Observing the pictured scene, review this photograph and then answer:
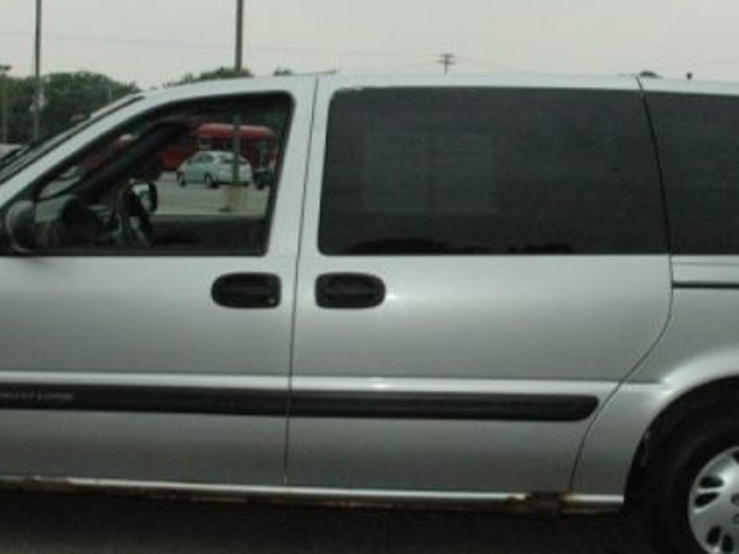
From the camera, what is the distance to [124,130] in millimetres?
4643

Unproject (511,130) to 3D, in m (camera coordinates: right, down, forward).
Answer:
(0.49, -0.51, 4.44)

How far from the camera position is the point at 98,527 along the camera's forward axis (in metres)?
5.05

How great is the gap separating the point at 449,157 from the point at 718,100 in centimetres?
97

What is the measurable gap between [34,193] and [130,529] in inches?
54.7

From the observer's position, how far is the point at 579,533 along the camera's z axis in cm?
517

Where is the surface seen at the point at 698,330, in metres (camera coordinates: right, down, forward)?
(1.10, 0.18, 4.30)

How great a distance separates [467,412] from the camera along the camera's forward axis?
4.29 metres

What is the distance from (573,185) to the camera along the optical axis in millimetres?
4402

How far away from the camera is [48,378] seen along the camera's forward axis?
442 centimetres

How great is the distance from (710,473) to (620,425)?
0.35 metres

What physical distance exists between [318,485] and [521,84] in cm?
157

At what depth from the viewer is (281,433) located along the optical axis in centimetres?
433

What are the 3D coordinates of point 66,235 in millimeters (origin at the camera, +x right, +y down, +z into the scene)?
(-1081, -149, 4562)

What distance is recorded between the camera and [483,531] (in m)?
5.16

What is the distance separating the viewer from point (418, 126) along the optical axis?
4.42 metres

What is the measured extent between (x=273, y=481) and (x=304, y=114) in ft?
4.20

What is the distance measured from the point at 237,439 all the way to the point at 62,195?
3.73 feet
